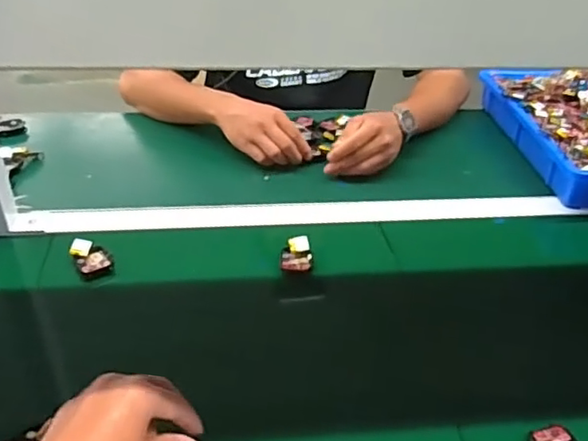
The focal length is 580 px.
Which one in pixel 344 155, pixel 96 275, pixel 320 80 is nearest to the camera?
pixel 96 275

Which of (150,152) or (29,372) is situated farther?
(150,152)

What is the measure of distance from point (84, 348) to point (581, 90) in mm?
841

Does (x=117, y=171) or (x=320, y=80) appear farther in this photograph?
(x=320, y=80)

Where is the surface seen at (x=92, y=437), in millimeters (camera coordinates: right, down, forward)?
(-125, 134, 361)

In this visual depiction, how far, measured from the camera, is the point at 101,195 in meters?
0.815

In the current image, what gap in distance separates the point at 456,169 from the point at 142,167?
0.468 meters

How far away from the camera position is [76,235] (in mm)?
676

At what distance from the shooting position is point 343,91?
1145 millimetres

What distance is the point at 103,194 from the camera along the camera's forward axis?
0.815 meters

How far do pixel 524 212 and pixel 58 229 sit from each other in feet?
1.954

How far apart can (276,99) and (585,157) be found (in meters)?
0.531

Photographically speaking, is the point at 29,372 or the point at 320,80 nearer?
the point at 29,372

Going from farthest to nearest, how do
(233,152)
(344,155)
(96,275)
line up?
1. (233,152)
2. (344,155)
3. (96,275)

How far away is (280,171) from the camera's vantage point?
0.836 m

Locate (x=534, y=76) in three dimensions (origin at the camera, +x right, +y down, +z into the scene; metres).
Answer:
(0.402, -0.242, 0.976)

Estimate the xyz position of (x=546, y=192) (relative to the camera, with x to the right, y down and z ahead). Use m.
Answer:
(0.349, -0.039, 0.807)

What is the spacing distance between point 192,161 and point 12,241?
27.8cm

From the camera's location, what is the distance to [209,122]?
2.841 feet

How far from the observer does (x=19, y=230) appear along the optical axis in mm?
704

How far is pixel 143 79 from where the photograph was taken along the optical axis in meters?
0.945

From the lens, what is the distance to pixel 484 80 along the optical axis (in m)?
1.025

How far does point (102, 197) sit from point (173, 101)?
0.191 metres
